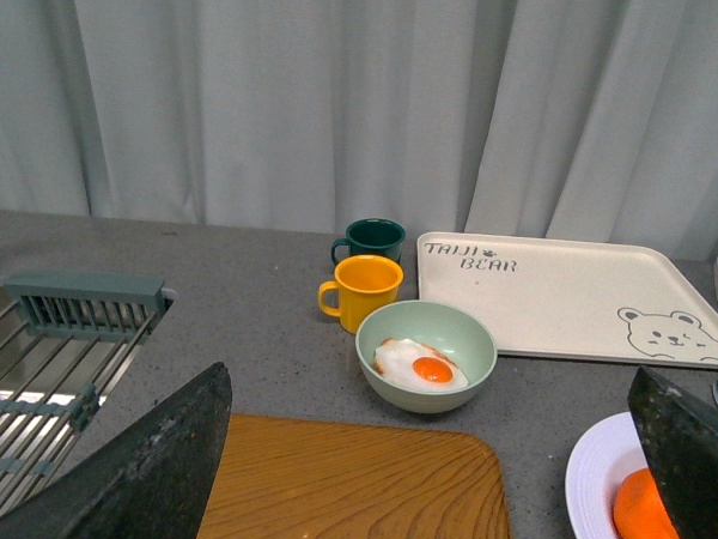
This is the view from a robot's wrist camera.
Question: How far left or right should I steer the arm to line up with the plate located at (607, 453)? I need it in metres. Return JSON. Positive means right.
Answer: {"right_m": 0.173}

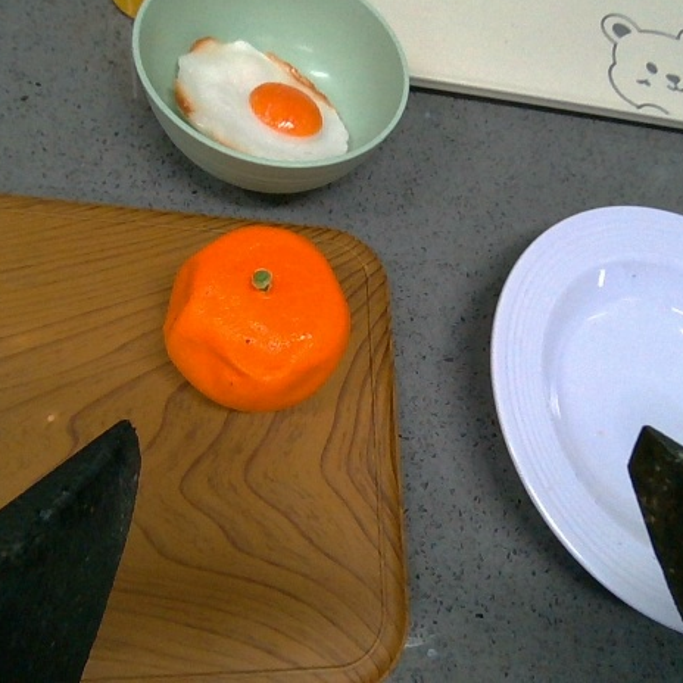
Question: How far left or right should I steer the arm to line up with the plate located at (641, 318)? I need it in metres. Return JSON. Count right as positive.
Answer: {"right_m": 0.165}

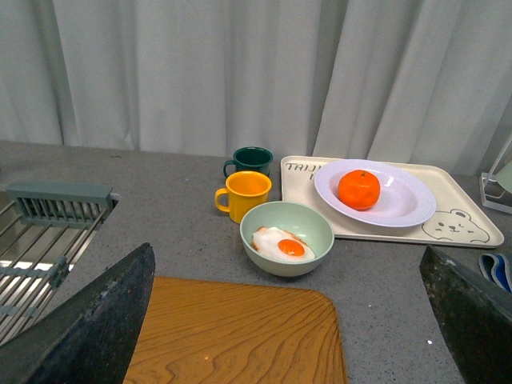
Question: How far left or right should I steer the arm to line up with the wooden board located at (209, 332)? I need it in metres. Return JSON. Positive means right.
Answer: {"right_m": -0.062}

